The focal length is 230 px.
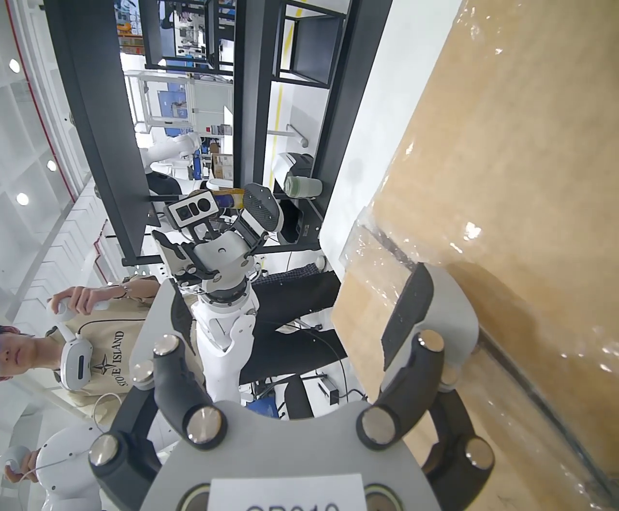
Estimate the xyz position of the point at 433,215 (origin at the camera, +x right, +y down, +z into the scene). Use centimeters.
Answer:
(6.2, -2.1, 10.9)

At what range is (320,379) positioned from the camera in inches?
72.97

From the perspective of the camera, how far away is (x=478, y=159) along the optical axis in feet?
0.284

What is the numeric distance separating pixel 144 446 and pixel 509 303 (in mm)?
130

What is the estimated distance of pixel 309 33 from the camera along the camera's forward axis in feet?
4.527

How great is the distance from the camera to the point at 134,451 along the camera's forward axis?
6.1 cm

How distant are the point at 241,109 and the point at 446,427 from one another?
2.621 feet

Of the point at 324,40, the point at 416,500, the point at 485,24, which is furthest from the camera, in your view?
the point at 324,40

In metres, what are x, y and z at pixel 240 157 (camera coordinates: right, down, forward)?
(-0.198, -0.323, 0.735)

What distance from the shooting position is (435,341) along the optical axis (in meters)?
0.071

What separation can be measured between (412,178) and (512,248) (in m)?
0.055

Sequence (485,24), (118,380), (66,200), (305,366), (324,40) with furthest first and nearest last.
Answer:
(66,200) → (324,40) → (305,366) → (118,380) → (485,24)

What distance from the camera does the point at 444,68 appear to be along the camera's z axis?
3.62 inches

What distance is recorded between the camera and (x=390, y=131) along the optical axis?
341 millimetres

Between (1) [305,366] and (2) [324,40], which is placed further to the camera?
(2) [324,40]

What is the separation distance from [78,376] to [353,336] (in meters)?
0.964

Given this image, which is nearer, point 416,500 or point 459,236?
point 416,500

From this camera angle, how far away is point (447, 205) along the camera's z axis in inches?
4.00

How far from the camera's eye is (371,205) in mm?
147

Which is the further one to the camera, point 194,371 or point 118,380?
point 118,380

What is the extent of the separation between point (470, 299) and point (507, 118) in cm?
7.1

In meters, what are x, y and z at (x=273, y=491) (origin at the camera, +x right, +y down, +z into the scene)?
(-0.006, 0.047, 0.046)

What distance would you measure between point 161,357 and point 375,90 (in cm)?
44.8
